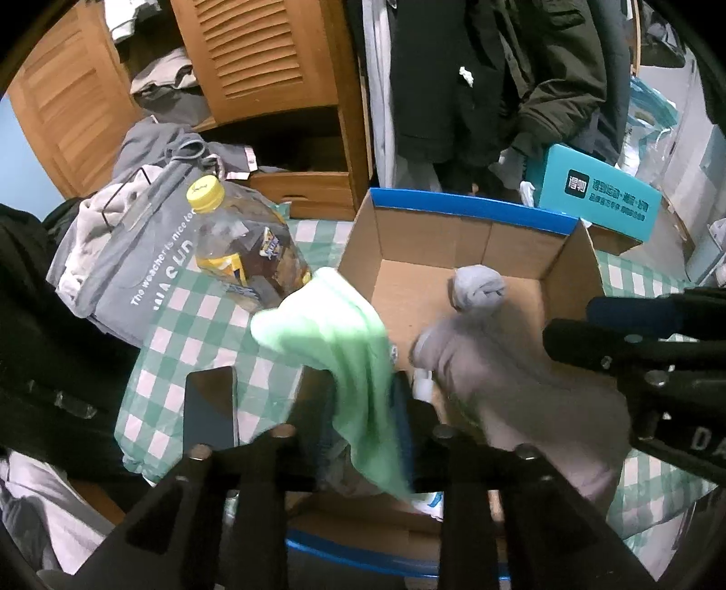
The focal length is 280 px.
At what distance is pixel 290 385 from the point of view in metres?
0.295

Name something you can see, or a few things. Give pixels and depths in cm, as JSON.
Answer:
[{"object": "dark phone", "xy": [210, 408], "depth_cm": 27.6}, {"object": "green sock", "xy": [344, 344], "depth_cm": 11.6}, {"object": "plastic bottle", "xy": [245, 253], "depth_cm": 21.4}]

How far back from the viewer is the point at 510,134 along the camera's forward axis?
0.444 metres

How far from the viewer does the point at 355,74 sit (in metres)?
0.513

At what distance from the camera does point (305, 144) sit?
979 mm

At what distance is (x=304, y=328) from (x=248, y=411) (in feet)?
0.736

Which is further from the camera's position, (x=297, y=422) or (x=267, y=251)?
(x=267, y=251)

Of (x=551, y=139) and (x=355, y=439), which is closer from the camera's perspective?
(x=355, y=439)

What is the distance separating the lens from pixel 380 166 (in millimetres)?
626

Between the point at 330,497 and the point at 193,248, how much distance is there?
445mm

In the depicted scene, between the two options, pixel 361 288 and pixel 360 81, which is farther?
pixel 360 81

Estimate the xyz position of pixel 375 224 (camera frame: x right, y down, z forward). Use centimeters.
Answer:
(1.5, -8.9, 29.6)

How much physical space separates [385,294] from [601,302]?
0.798 ft

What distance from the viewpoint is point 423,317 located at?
1.006 feet

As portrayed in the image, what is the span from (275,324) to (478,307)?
0.217 metres

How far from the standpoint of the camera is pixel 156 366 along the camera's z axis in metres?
0.307

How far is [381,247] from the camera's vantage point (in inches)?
13.16

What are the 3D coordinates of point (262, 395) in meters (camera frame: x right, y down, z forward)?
(-0.113, 0.102, 0.291)
